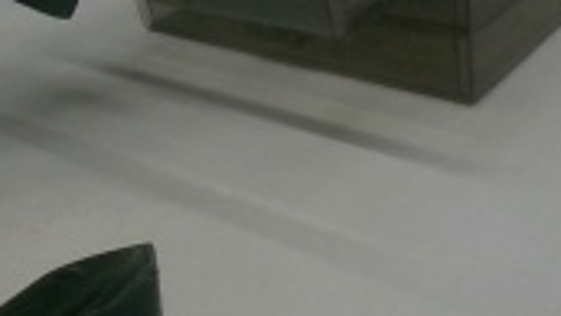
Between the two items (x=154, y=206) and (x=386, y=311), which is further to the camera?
(x=154, y=206)

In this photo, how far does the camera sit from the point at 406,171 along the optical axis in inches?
11.56

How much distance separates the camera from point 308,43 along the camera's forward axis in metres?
0.379

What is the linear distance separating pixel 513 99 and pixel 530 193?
0.076 metres

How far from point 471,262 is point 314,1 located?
106mm

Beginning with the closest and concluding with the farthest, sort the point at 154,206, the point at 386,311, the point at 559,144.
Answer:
the point at 386,311
the point at 559,144
the point at 154,206

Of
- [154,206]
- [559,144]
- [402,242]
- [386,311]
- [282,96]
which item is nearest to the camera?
[386,311]

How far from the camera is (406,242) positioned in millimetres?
256

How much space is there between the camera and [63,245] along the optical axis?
0.297 metres

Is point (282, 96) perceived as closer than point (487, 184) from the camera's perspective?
No

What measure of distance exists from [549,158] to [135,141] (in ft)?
0.632

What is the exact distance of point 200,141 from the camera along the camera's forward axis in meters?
0.347

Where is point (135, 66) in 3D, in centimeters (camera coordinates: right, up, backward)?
(-7.7, 5.0, -43.0)

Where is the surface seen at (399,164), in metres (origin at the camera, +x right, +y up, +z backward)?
(0.050, -0.003, -0.298)

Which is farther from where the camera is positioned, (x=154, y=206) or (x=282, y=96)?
(x=282, y=96)

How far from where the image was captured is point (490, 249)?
9.54 inches

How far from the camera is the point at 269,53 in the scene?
0.405m

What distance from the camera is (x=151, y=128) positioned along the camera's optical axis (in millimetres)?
365

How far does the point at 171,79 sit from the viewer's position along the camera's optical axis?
1.341ft

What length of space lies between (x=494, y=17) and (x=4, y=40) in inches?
12.54

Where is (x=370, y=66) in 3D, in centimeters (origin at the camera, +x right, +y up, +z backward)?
(4.5, 4.5, -35.6)

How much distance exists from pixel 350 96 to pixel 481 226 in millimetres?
122

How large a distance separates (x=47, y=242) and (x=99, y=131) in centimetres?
8.5
